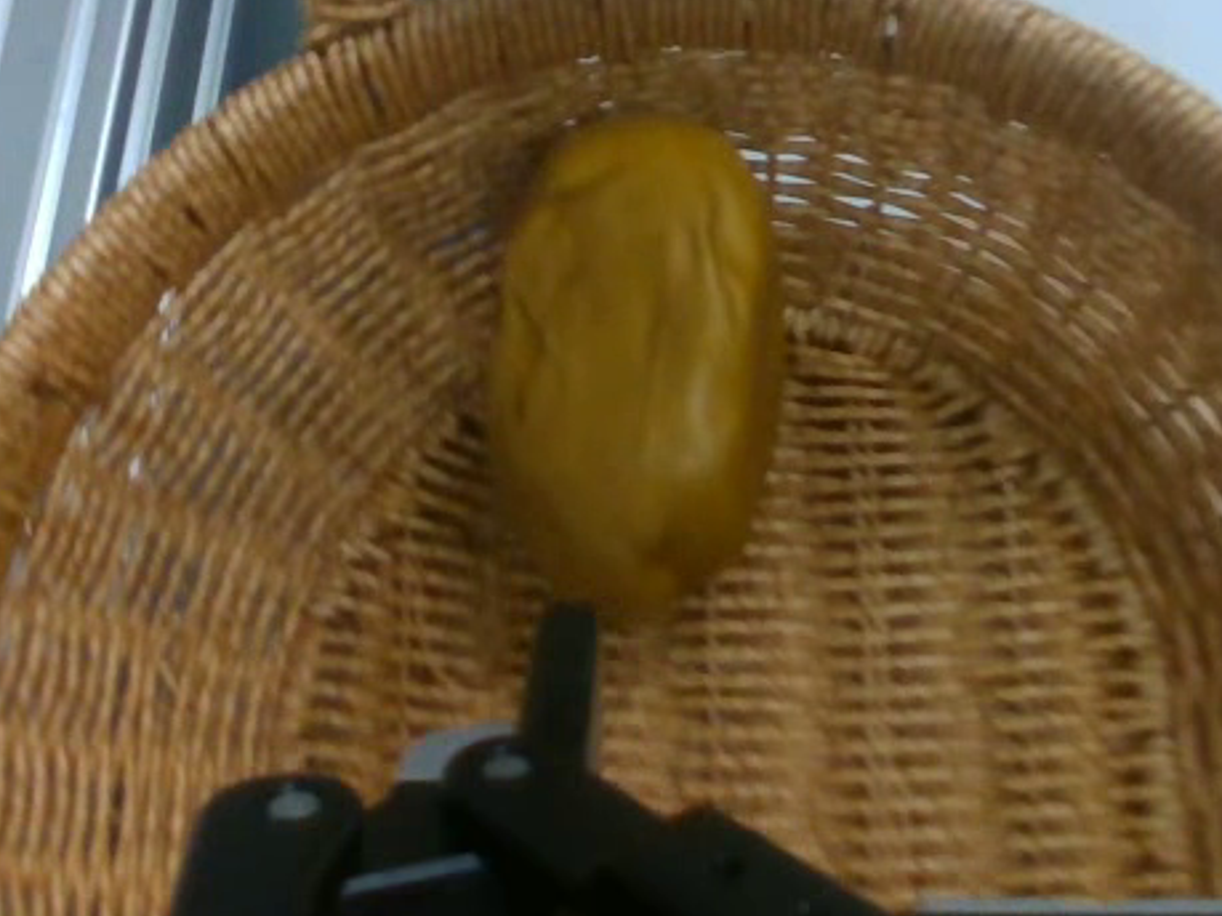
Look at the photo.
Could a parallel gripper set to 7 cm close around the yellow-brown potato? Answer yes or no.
Yes

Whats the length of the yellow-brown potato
8.9 cm

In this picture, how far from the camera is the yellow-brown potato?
27.1 cm

